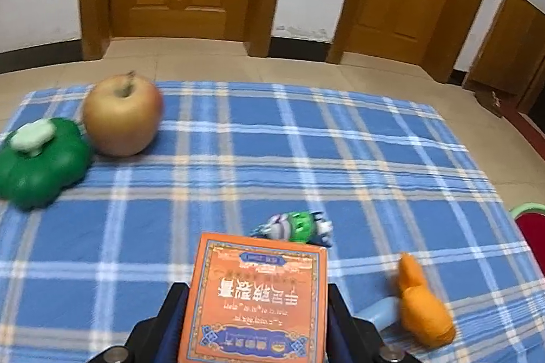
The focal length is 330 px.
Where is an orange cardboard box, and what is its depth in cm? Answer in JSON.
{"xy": [254, 302], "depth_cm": 10.2}
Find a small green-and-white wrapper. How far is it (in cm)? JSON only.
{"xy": [297, 227], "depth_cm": 22.2}
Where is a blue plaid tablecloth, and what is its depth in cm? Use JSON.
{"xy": [208, 184], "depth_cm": 25.8}
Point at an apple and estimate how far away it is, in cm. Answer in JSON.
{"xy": [124, 113], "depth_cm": 23.0}
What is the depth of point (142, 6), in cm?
154.1
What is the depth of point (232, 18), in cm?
166.4
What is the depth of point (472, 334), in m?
0.20
